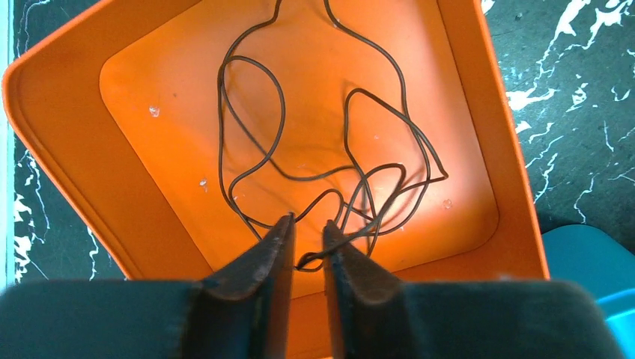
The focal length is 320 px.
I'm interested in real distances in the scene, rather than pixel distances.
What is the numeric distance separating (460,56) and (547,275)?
9.7cm

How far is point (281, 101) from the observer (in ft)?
0.56

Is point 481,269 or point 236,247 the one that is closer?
point 481,269

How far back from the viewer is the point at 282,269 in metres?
0.10

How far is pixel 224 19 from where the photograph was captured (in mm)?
159

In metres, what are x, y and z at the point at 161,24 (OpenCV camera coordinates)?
(-0.077, -0.081, 0.164)

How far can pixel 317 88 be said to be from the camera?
6.54 inches

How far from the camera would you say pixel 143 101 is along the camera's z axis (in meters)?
0.18

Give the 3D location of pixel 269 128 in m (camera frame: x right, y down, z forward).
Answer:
(-0.023, -0.030, 0.178)

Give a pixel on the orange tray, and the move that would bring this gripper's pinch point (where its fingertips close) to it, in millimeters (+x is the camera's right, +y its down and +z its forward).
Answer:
(150, 90), offset (-88, -69, 30)

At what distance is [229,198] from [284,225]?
8.0 cm

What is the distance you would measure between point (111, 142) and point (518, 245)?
0.718 ft

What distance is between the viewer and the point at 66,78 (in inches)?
6.12

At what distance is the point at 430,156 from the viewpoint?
0.17 metres

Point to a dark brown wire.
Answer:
[220,120]

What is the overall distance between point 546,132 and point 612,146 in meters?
0.03

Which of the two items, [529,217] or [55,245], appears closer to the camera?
[529,217]

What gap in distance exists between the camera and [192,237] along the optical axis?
8.47 inches

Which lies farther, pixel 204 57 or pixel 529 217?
pixel 204 57
